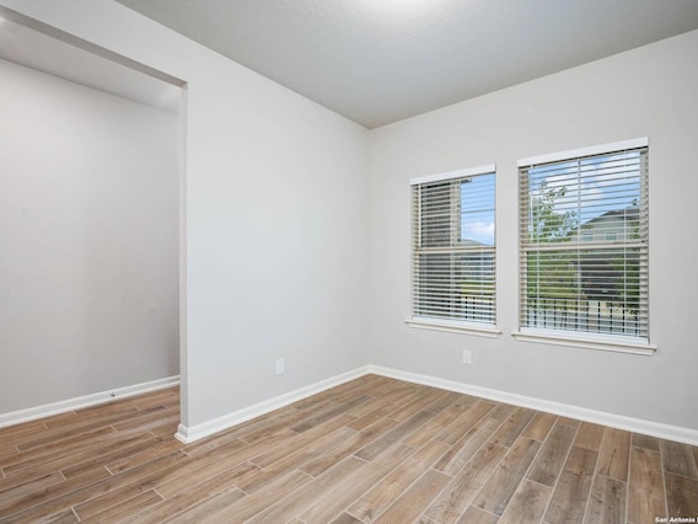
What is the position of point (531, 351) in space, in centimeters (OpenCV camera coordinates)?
(154, 75, 309)

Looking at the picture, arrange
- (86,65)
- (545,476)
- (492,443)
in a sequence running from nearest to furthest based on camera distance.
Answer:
1. (545,476)
2. (492,443)
3. (86,65)

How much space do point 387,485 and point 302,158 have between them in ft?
8.93

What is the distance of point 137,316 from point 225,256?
148 centimetres

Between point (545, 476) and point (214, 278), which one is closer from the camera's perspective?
point (545, 476)

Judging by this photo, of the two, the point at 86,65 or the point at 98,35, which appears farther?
the point at 86,65

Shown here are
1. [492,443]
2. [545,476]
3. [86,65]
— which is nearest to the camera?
[545,476]

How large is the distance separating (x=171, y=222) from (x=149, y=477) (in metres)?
2.50

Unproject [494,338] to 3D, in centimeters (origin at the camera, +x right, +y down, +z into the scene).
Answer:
(131, 69, 329)

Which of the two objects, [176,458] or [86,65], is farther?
[86,65]

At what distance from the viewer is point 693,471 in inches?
81.5

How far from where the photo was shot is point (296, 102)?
3.46m

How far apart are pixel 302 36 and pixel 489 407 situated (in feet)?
10.5

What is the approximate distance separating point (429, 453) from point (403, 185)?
102 inches

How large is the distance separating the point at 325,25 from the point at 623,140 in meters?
2.28

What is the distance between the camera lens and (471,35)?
2.49m

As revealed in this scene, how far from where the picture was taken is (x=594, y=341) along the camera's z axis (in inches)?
109

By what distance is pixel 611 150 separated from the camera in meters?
2.71

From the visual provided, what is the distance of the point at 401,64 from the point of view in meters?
2.87

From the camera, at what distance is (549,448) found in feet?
7.84

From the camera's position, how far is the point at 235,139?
9.68ft

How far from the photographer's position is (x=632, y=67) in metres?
2.63

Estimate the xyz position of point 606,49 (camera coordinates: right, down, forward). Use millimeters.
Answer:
(1863, -1533, 2622)
